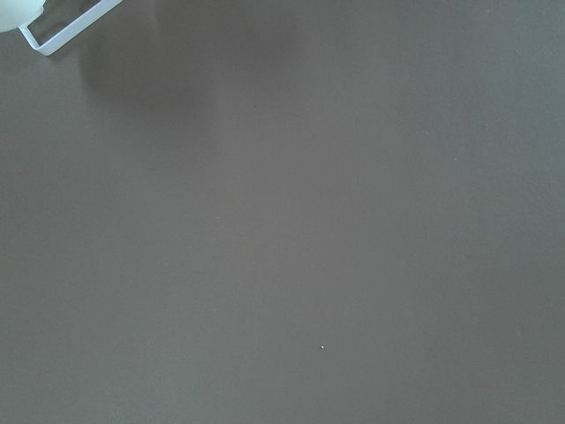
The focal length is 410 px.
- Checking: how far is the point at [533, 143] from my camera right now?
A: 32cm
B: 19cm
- A
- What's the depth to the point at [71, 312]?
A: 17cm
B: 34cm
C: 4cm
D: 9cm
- B
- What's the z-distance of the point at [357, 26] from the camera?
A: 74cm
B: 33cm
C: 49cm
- B
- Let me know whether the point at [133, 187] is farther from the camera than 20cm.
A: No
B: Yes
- B
